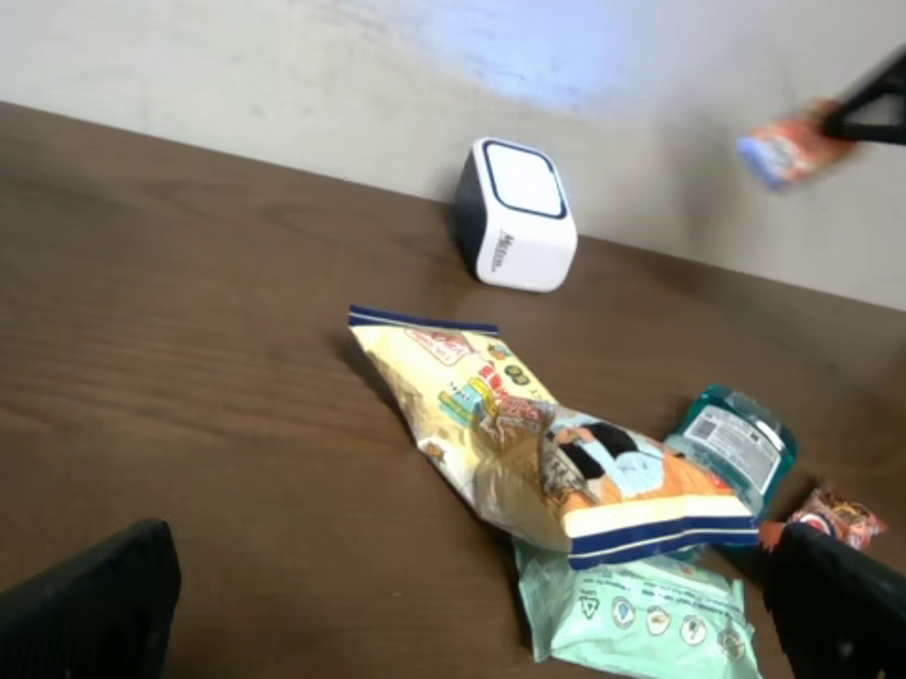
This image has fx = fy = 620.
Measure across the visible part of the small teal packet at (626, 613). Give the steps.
Real span ~ 10.8 cm
Opposite edges: (524, 602), (753, 628)
Span in the image = sqrt((753 - 524)**2 + (628 - 602)**2) = 230 px
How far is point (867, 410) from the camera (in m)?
0.588
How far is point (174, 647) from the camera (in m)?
0.217
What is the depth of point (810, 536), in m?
0.086
